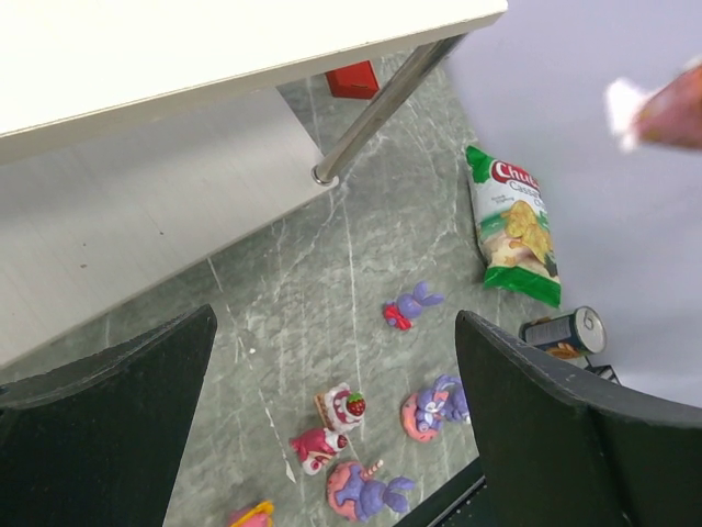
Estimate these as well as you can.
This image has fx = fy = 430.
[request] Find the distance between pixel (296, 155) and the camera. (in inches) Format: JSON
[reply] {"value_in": 21.2}
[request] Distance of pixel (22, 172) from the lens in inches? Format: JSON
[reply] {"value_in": 14.9}
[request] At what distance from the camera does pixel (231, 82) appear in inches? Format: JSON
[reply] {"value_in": 7.0}
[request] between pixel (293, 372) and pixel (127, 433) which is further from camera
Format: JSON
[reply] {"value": "pixel (293, 372)"}
